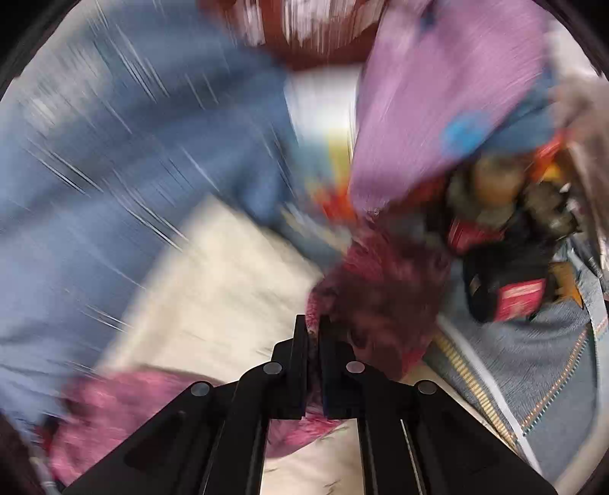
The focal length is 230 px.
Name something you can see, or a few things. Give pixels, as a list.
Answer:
- purple cloth (437, 95)

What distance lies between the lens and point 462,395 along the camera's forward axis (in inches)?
4.53

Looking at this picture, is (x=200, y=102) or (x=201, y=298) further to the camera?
(x=201, y=298)

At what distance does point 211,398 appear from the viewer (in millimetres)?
63

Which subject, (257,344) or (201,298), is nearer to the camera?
(257,344)

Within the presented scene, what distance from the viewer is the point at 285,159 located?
238 mm

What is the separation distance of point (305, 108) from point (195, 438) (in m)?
0.27

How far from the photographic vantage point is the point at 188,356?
191 millimetres

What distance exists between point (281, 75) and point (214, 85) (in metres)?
0.07

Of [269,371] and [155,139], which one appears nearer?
[269,371]

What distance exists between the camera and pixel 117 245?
181 millimetres

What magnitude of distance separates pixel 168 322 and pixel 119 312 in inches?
2.82

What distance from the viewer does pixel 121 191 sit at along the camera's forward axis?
0.17 meters

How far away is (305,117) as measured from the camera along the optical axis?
21.2cm

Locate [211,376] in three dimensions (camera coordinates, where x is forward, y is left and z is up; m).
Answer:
(0.170, 0.082, -0.099)

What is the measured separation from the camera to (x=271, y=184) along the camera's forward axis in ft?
0.79

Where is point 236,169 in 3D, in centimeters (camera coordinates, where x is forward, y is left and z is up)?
(21.8, 7.3, 9.1)

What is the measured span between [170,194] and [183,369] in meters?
0.17
